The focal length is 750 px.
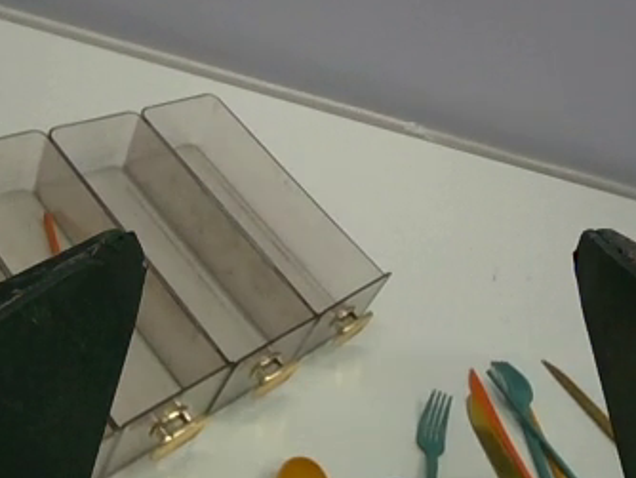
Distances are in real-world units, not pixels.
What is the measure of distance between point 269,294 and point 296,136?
0.248 metres

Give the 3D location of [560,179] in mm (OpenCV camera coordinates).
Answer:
(301, -73, 901)

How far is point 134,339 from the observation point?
20.72 inches

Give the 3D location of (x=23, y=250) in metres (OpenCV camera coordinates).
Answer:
(-0.203, 0.006, 0.538)

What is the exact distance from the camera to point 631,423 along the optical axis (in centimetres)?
12.0

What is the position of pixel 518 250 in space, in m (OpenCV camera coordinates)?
(0.209, 0.012, 0.765)

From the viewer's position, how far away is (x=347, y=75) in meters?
0.810

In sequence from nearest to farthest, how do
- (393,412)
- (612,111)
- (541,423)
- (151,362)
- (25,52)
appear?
(151,362) < (393,412) < (541,423) < (25,52) < (612,111)

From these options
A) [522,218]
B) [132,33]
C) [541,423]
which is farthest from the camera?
[522,218]

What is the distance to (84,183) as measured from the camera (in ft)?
1.721

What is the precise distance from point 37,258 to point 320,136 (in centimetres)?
32.5

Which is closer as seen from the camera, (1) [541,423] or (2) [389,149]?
(1) [541,423]

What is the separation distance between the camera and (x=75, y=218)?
0.545 meters

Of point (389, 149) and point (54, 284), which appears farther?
point (389, 149)

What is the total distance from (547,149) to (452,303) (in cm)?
33.5

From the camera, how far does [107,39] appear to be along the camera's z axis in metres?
0.744

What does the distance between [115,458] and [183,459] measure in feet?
0.181

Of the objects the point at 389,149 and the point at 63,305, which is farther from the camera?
the point at 389,149

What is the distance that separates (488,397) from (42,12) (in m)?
0.552

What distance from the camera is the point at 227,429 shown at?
509mm

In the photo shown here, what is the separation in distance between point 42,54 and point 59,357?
0.630 metres

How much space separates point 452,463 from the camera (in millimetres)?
557

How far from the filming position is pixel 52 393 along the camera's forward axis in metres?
0.121
